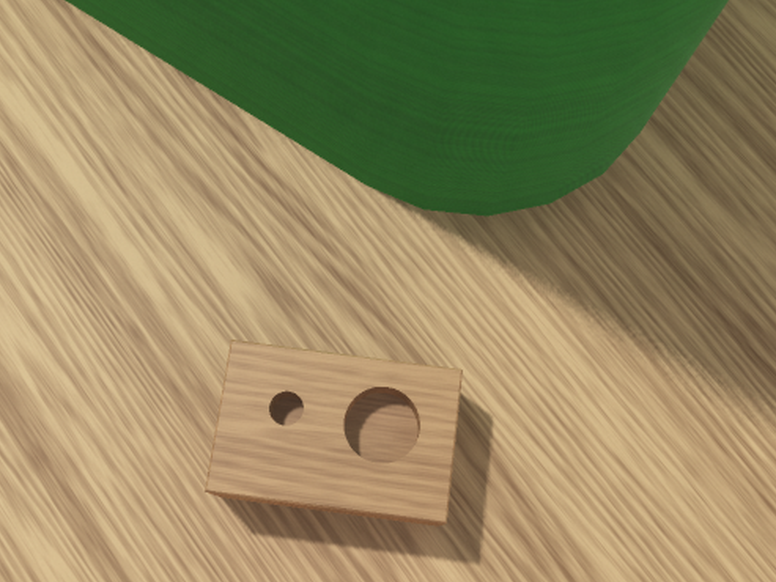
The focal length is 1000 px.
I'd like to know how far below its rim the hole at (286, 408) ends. 1.0 centimeters
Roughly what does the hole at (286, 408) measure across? 0.9 centimeters
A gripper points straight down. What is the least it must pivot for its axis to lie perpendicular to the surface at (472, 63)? 90°
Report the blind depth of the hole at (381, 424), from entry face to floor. 1.1 centimeters
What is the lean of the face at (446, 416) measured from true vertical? 90°
